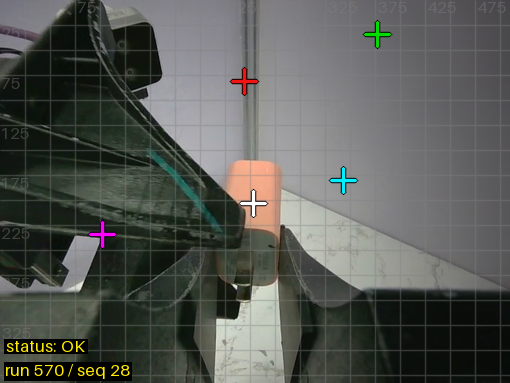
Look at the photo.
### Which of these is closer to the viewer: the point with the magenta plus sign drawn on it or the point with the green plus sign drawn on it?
the point with the magenta plus sign drawn on it

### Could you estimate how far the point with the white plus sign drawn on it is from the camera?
5.0 in

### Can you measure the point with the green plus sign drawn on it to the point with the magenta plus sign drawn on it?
23.8 in

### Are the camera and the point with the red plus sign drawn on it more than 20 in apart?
yes

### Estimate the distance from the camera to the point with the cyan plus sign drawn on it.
28.5 in

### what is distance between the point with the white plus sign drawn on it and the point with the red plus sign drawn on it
28.0 in

